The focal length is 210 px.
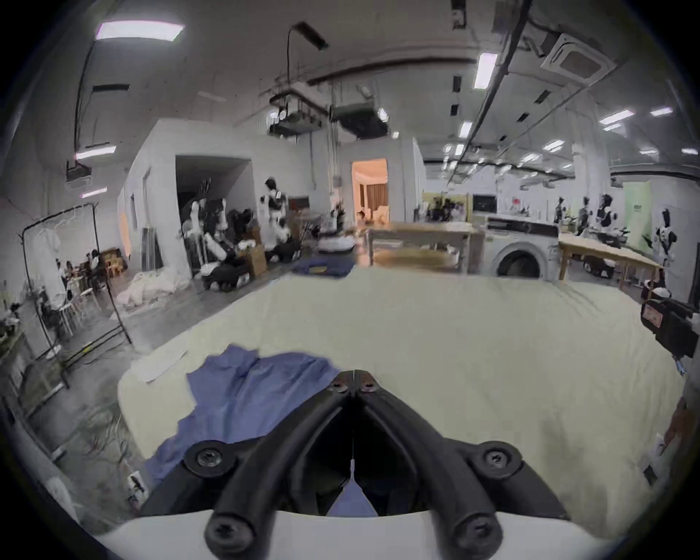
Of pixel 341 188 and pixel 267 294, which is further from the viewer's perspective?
pixel 341 188

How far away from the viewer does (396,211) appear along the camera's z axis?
19.405 feet

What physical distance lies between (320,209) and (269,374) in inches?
237.97

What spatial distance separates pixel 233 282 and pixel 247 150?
3.483 m

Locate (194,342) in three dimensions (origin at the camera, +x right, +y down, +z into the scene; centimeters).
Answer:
(-44.1, 17.5, 46.3)

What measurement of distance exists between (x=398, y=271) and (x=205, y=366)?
0.865 m

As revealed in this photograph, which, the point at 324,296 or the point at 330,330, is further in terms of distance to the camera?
the point at 324,296

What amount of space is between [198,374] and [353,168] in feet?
22.710

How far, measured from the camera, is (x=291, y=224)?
14.462ft

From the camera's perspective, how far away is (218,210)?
2.354m

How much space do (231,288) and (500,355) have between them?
2772mm

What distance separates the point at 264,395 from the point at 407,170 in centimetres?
639.9

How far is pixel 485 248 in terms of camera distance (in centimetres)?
115.9

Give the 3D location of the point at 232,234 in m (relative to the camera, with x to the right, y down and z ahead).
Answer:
(-2.534, -0.986, 3.962)

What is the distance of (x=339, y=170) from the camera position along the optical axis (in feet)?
19.555

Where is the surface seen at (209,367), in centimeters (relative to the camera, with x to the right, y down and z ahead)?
(-31.6, 19.4, 37.0)

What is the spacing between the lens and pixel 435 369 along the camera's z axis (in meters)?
0.369

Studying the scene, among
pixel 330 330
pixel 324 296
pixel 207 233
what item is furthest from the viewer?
pixel 207 233

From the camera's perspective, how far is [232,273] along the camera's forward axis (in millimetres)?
2296

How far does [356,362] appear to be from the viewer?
16.16 inches

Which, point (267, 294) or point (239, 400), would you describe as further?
point (267, 294)

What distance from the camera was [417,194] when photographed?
5865 millimetres

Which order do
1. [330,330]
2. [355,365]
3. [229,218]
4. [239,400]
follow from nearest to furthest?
1. [239,400]
2. [355,365]
3. [330,330]
4. [229,218]
